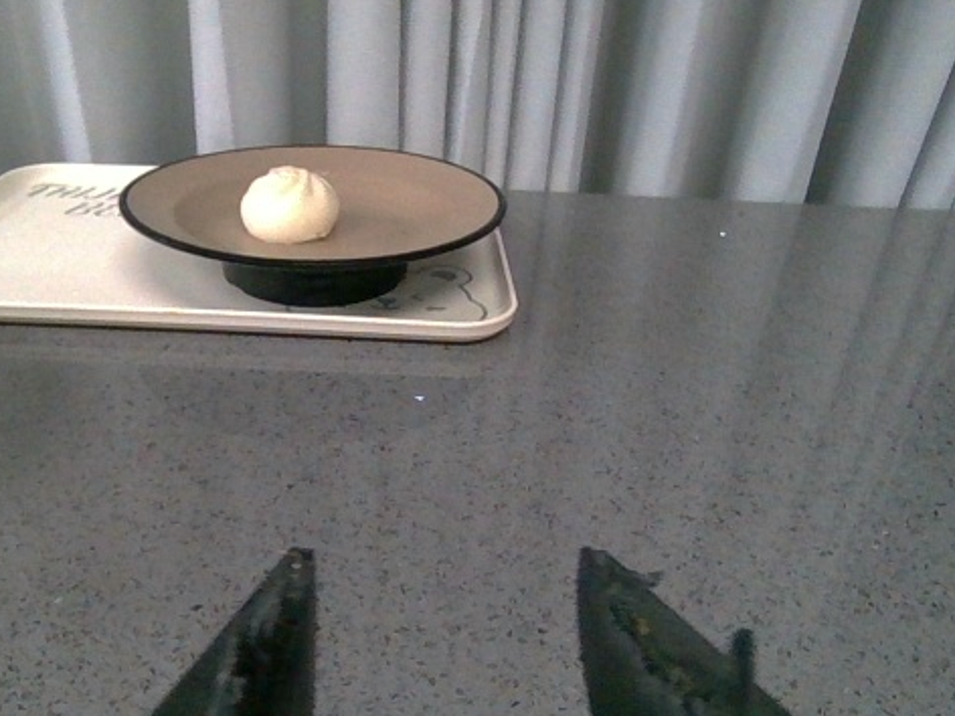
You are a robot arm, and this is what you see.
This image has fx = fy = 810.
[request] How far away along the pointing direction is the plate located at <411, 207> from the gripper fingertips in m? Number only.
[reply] 0.439
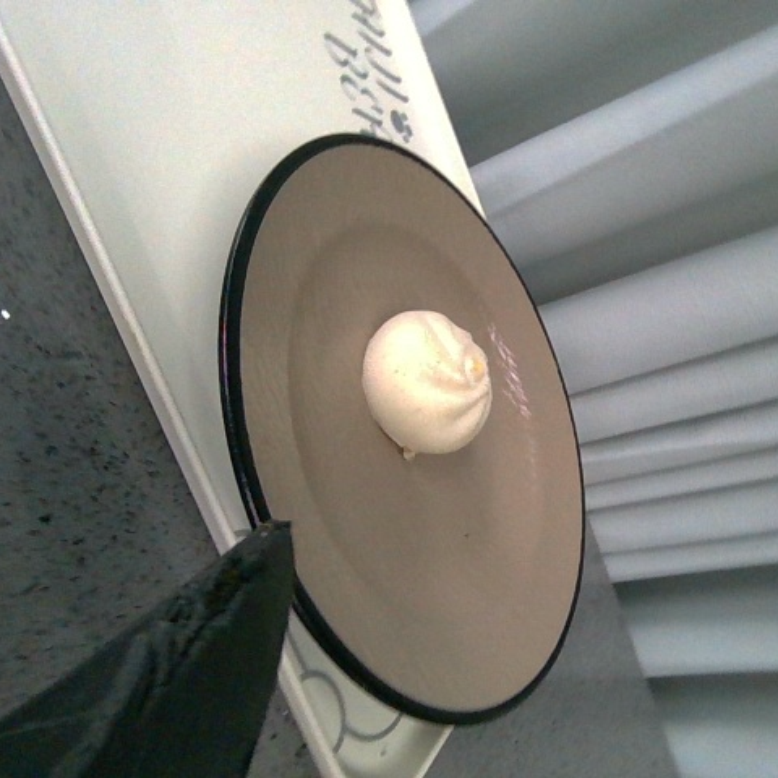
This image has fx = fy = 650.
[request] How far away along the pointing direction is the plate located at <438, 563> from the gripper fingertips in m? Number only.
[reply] 0.113
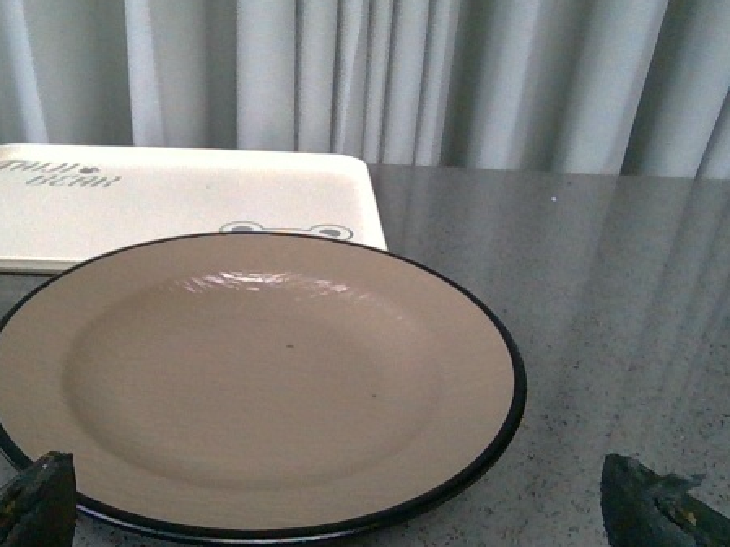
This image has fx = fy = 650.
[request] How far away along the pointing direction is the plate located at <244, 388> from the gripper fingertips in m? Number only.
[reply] 0.170
